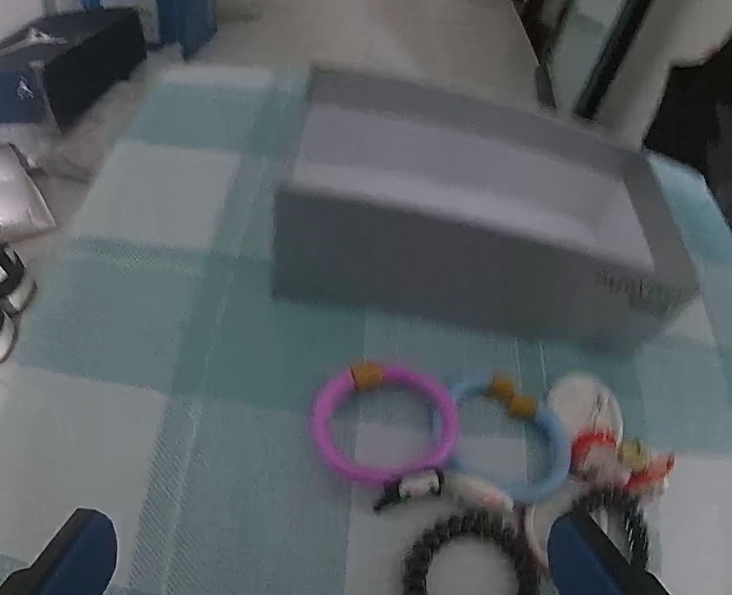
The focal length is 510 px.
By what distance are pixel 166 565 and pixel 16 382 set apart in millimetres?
98

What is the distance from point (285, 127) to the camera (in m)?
0.287

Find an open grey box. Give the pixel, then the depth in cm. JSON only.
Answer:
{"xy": [463, 227], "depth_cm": 17.4}

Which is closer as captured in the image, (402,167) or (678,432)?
(678,432)

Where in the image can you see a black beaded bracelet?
(471,580)

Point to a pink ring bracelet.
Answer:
(385, 424)

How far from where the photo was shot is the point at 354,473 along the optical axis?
0.161 metres

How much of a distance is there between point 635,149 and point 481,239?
0.451 feet

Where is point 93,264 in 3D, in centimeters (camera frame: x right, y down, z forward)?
(-12.3, -1.9, 20.7)

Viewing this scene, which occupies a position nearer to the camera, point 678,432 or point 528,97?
point 678,432

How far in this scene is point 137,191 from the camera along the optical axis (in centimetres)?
23.8

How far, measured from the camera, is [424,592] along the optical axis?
0.488 ft

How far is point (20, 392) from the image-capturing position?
0.541 ft

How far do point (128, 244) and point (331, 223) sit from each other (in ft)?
0.346

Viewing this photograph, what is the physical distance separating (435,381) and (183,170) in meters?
0.170

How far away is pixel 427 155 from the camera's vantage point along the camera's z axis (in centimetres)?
26.2

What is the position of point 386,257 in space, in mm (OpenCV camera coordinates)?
(8, -15, 190)

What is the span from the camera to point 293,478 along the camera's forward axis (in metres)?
0.170

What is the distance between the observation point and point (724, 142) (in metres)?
0.378

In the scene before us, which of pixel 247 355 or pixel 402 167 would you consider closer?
pixel 247 355
